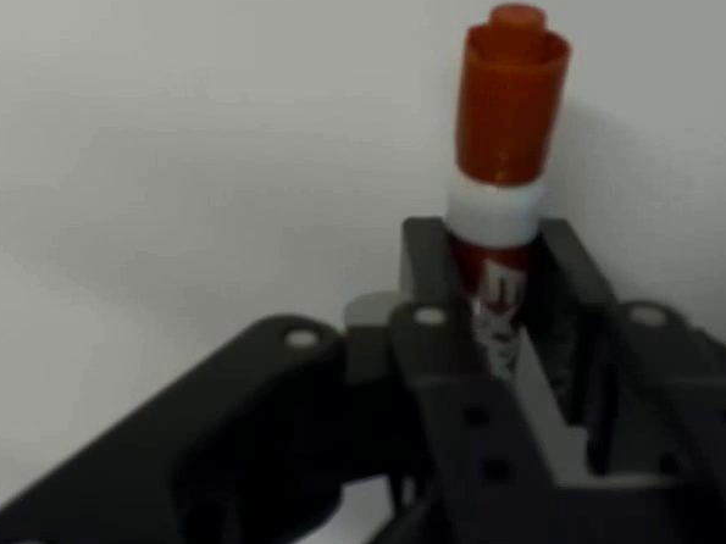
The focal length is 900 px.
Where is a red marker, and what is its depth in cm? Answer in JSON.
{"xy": [516, 53], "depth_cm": 14.6}
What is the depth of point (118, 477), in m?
0.09
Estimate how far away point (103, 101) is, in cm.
19.7
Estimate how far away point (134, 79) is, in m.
0.20
